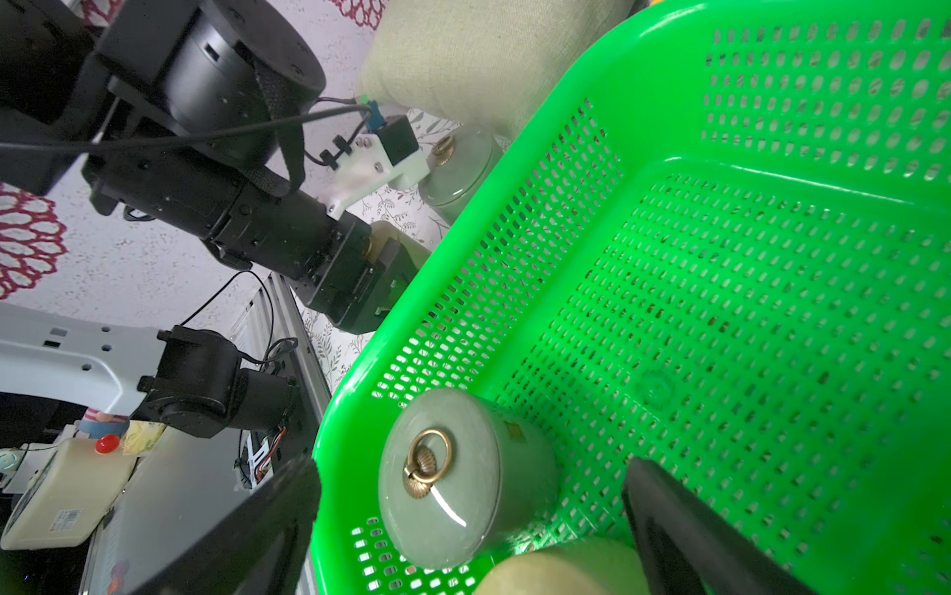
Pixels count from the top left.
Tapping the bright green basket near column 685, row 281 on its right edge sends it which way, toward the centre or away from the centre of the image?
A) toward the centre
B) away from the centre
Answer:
A) toward the centre
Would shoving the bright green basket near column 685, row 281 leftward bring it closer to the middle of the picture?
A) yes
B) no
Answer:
A) yes
